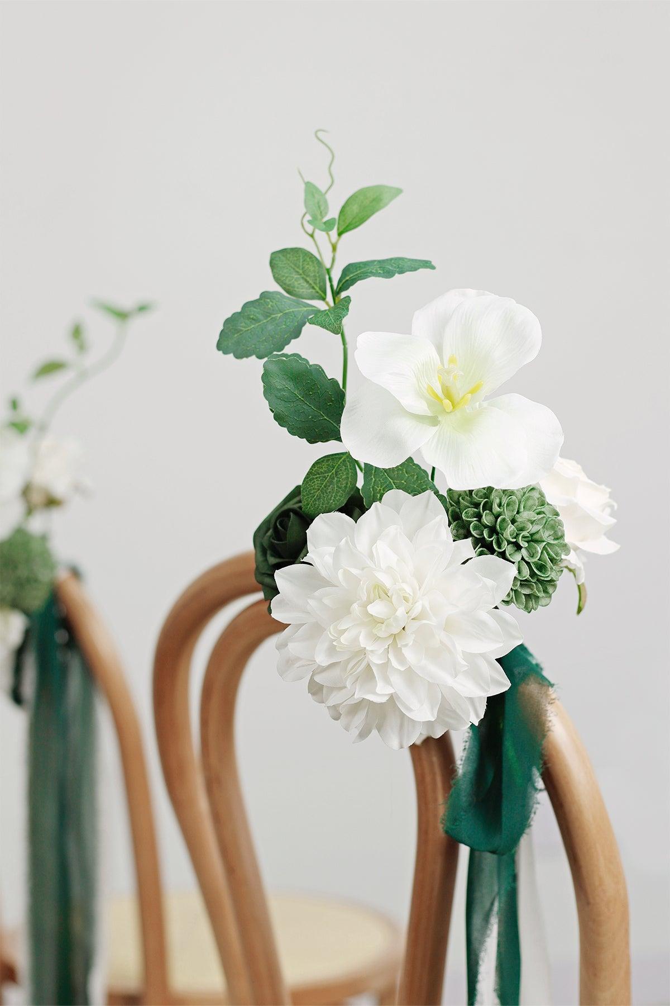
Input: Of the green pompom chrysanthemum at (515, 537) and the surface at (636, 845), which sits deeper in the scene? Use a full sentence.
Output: Depth comparison of the green pompom chrysanthemum at (515, 537) and the surface at (636, 845): the farther is the surface at (636, 845).
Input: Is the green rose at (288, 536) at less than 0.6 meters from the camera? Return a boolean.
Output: False
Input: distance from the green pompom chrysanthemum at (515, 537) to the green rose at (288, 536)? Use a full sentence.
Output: From the green pompom chrysanthemum at (515, 537) to the green rose at (288, 536) it is 0.125 meters.
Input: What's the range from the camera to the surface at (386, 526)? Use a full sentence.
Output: From the lens, the surface at (386, 526) is about 0.719 meters away.
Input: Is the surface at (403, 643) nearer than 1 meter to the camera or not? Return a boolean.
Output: True
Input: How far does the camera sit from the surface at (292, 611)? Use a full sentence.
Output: Along the camera's viewing axis, the surface at (292, 611) is 0.729 meters out.
